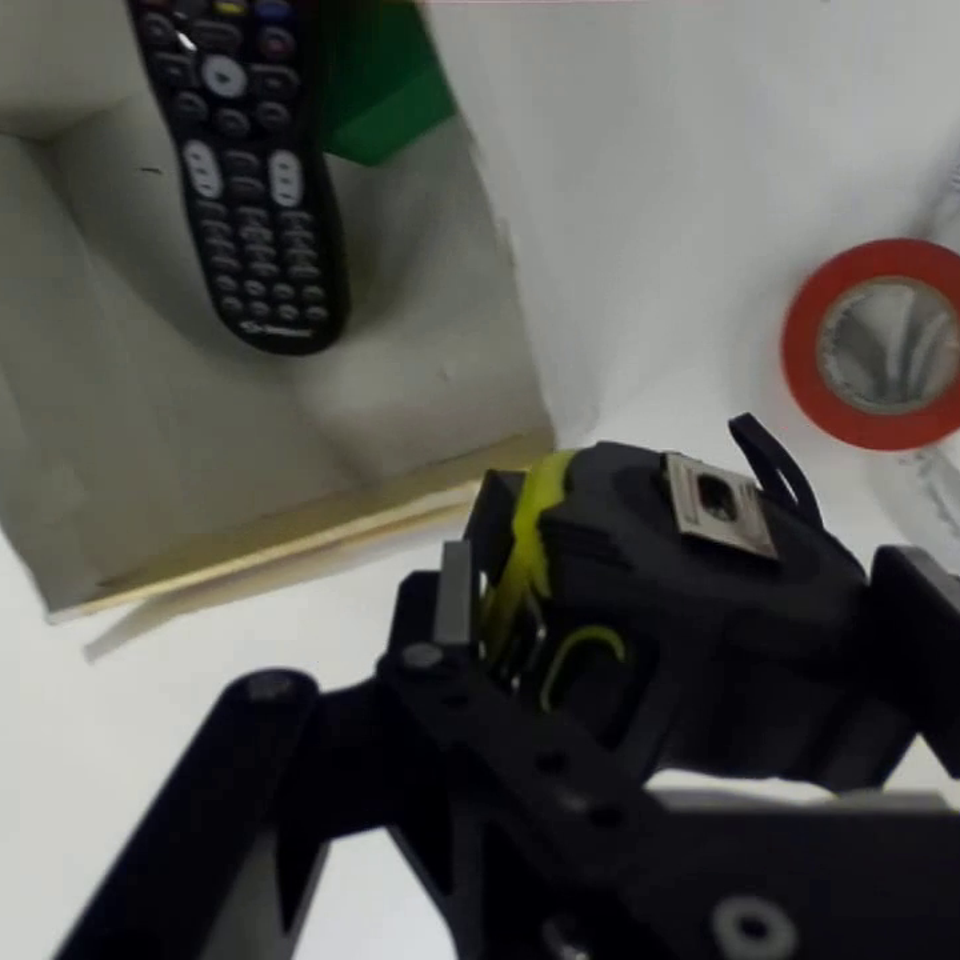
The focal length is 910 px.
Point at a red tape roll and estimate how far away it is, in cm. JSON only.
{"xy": [887, 262], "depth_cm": 28.4}
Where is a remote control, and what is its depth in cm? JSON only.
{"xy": [228, 48], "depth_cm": 24.1}
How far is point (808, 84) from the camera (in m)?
0.303
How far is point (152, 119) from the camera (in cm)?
35.1
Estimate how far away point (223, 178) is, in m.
0.279
